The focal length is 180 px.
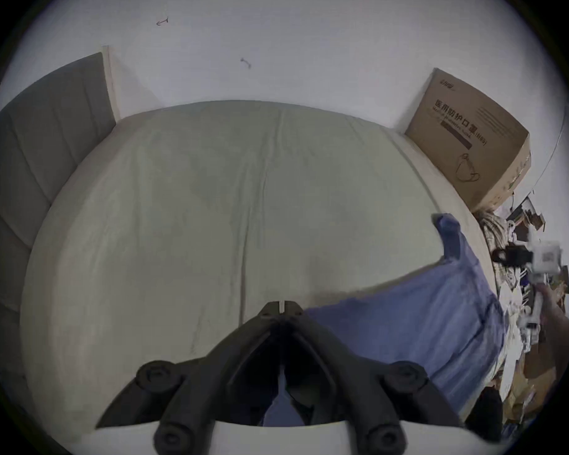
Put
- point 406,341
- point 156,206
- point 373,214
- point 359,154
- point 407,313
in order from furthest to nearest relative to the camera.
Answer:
point 359,154
point 373,214
point 156,206
point 407,313
point 406,341

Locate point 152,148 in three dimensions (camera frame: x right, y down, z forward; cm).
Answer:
(-32.5, -19.6, 32.5)

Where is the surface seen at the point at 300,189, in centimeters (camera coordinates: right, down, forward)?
(2.9, -6.7, 30.8)

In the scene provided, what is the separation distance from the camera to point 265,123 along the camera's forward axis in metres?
0.457

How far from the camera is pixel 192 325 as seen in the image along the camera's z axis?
0.519ft

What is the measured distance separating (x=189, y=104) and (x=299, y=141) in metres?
0.510

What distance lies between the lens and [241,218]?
0.823 ft

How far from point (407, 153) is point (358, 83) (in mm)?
377

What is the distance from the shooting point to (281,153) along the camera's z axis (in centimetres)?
36.6

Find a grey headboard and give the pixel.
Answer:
[30,132]

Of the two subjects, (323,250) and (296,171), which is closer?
(323,250)

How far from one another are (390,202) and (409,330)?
0.265 m

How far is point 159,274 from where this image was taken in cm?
18.0

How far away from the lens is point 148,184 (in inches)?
10.16

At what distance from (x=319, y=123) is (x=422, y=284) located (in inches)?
21.80

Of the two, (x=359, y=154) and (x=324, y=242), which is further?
(x=359, y=154)

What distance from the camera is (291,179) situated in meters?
0.320

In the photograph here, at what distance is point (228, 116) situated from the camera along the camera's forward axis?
0.462 metres
